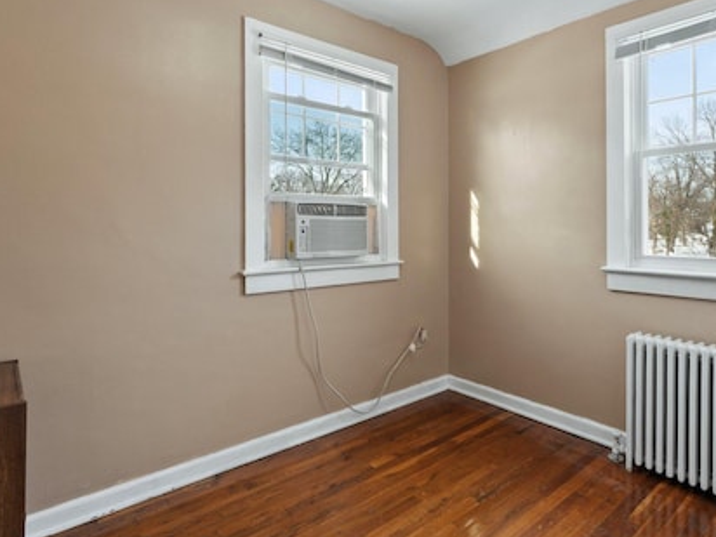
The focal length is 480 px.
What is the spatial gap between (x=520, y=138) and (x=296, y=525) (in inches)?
92.4

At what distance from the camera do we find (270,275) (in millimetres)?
2571

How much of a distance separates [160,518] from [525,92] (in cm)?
284

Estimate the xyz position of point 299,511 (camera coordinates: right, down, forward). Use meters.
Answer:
(-0.22, 1.01, 2.15)

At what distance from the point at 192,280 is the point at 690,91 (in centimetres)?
257

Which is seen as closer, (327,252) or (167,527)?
(167,527)

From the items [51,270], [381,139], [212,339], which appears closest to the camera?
[51,270]

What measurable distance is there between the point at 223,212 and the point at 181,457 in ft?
3.77

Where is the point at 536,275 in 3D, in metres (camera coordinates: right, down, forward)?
(1.10, 0.04, 2.81)

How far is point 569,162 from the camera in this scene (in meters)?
2.55

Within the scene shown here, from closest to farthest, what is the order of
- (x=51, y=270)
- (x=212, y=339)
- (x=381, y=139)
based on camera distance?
(x=51, y=270) → (x=212, y=339) → (x=381, y=139)

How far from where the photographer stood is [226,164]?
7.90 ft

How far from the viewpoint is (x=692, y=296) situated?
2.08 metres

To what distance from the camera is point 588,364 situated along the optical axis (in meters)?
2.57

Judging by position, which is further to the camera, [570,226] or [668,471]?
[570,226]

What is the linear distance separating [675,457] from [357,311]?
70.7 inches

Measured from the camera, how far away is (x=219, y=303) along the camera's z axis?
2.46 m

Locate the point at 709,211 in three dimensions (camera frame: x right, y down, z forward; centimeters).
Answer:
(169, -27, 206)

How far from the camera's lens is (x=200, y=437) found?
96.8 inches

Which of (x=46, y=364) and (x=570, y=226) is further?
(x=570, y=226)

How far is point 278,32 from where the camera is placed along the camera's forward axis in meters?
2.48

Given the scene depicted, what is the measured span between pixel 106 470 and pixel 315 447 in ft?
3.12

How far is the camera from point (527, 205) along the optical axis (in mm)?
2818
